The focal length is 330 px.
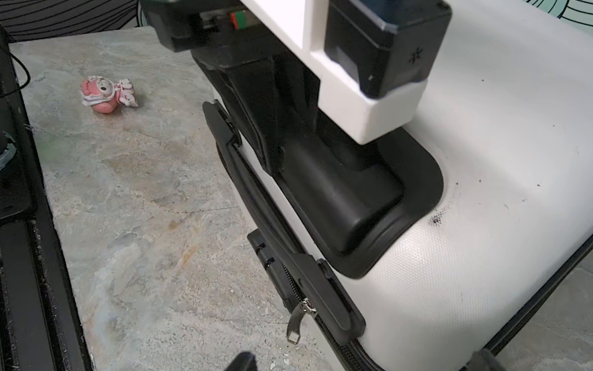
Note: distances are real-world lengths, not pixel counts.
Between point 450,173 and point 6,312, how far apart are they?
0.39m

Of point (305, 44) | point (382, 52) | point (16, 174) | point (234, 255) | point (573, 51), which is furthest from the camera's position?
point (16, 174)

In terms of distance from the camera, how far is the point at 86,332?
32.8 cm

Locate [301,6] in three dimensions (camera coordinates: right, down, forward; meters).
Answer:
(0.003, -0.070, 0.140)

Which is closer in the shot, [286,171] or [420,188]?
[420,188]

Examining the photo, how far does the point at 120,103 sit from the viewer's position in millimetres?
517

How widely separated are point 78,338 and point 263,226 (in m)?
0.20

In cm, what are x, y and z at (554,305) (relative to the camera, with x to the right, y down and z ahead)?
(30.5, 13.3, 35.0)

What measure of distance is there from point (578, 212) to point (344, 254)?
13.7 centimetres

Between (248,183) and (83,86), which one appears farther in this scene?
(83,86)

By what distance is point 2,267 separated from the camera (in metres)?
0.37

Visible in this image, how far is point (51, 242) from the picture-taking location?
381 mm

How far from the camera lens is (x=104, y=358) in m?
0.32

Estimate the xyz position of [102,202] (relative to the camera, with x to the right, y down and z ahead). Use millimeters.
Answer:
(-209, 17, 413)

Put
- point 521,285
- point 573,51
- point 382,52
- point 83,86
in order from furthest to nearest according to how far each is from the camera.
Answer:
point 83,86 → point 573,51 → point 521,285 → point 382,52

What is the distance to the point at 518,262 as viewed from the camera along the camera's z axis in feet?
0.52

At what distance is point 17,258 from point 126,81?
0.24m

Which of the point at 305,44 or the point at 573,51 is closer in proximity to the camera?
the point at 305,44

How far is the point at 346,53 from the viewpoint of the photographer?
4.60 inches

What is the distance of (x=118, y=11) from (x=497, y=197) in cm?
74.4

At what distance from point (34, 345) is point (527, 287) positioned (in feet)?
1.24

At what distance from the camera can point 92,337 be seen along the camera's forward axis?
32.5 centimetres

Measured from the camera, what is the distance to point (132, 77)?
557 mm
